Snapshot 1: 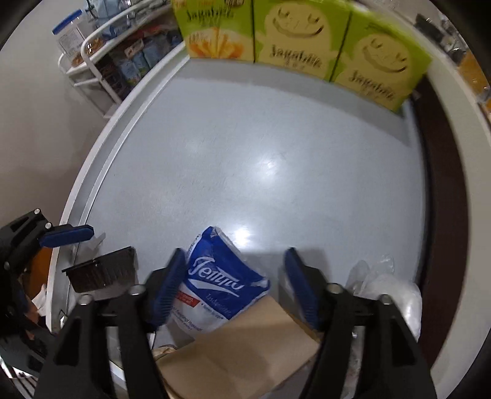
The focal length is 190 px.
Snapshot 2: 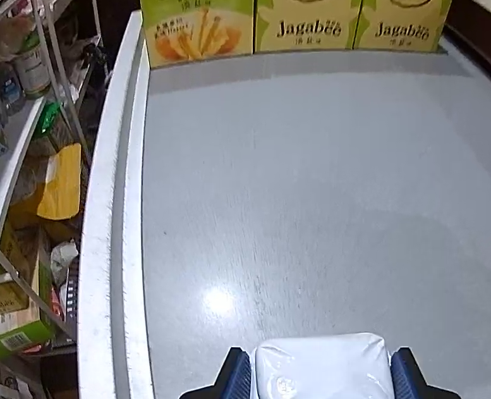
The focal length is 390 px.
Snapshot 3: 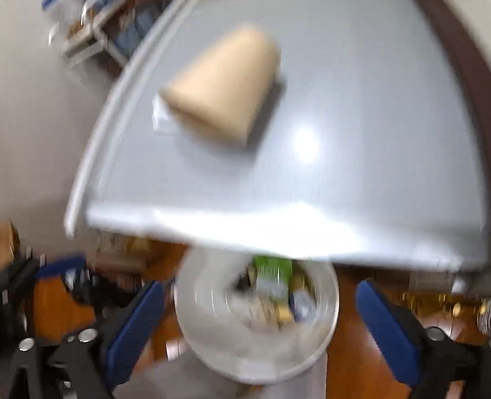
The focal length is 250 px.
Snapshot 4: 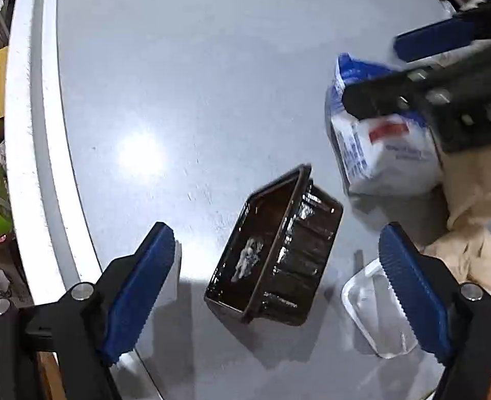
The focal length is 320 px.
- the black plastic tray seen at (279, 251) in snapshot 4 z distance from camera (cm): 9.5
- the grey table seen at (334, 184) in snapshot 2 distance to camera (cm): 24.5
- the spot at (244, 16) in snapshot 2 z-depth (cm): 33.6
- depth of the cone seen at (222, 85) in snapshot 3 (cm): 16.2
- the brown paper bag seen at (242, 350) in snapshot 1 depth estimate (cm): 8.2
